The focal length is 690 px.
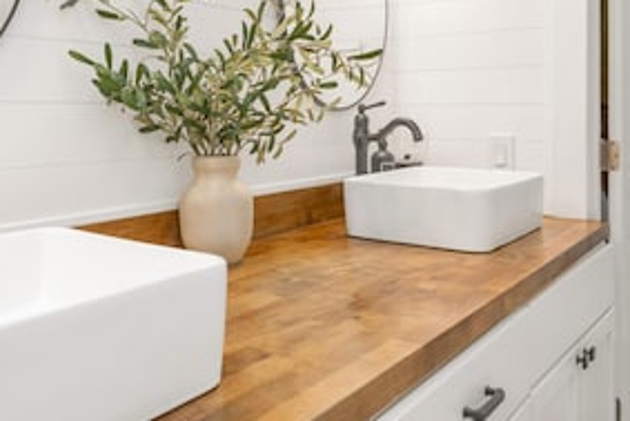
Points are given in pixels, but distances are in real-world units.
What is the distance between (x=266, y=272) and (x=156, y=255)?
1.50 ft

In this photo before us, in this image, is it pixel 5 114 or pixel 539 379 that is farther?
pixel 539 379

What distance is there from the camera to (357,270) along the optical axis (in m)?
1.34

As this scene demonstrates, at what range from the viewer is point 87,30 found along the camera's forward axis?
3.80ft

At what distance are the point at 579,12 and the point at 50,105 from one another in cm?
143

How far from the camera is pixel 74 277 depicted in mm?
890

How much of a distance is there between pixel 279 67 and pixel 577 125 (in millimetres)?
982

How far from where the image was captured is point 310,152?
1.79 meters

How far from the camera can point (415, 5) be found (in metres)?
2.14

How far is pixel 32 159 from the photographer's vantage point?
1.09 m

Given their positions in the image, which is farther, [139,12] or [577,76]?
[577,76]

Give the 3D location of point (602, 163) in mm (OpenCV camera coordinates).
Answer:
(787, -142, 2045)

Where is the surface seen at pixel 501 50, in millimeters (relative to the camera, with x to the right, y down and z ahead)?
(527, -464, 2014)

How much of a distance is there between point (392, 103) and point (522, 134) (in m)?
0.39

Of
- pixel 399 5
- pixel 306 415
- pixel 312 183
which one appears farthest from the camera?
pixel 399 5

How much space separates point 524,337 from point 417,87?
1.05m

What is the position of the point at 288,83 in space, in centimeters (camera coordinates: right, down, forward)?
(-7, -31, 167)

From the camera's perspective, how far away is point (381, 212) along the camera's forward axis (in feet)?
5.34

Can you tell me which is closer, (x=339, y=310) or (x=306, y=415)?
(x=306, y=415)

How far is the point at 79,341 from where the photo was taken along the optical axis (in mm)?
588

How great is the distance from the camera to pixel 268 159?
5.34ft

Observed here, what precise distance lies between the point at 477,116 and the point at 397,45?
0.33m

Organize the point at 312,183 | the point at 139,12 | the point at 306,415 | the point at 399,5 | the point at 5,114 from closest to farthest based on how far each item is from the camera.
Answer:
the point at 306,415 < the point at 5,114 < the point at 139,12 < the point at 312,183 < the point at 399,5
